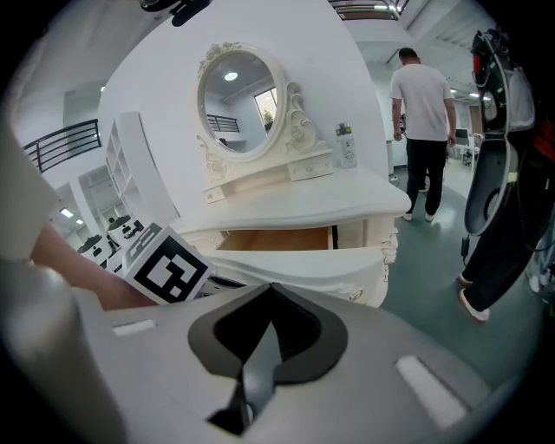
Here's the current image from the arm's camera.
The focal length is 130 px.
<question>I want to know how far the small bottle located at 347,146 is from the camera. Give it in m.</question>
<answer>0.427 m</answer>
<question>What distance separates the cream dressing table located at 372,229 from the camera (m)?</question>
<answer>0.245 m</answer>
<question>What's the 3D distance the small bottle located at 347,146 to the surface at 322,211 (m)?</question>
<answer>0.376 m</answer>
<question>I want to know how far the surface at 314,197 is from the camera. Give it in m.</question>
<answer>0.316 m</answer>
<question>Work out whether the surface at 212,322 or the surface at 244,140 is the more distant one.</question>
<answer>the surface at 244,140</answer>
<question>How far into the scene is the surface at 382,154, counting from the camera (m)?</question>
<answer>0.466 m</answer>
